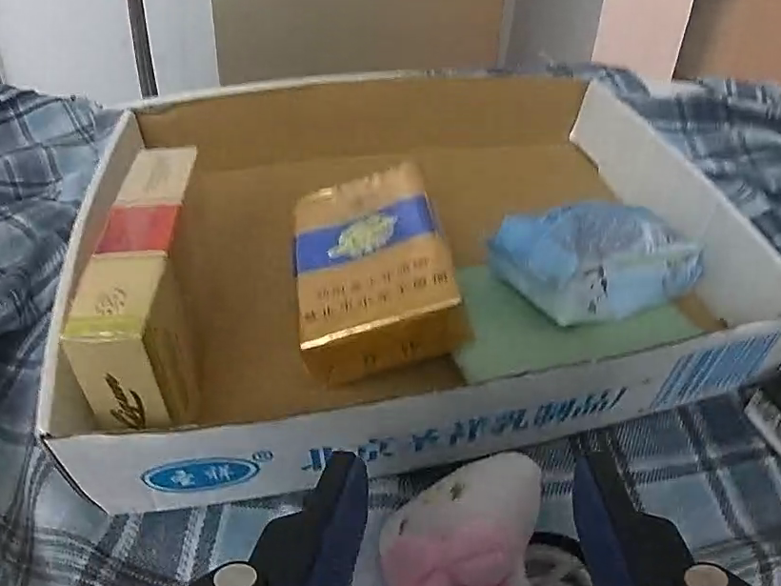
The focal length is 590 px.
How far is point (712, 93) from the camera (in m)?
0.325
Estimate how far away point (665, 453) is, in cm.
17.9
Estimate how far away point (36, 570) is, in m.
0.118
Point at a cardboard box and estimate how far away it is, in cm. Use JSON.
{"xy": [376, 445], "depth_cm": 14.3}
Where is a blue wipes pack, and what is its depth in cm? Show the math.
Pixel: (590, 264)
Endpoints: (589, 201), (603, 322)
Size in pixels = √((603 − 589)² + (322 − 201)²) = 122 px
Physical size ≈ 4.2 cm
Depth = focal length × physical size / size in pixels = 590 × 4.2 / 122 = 20.3 cm
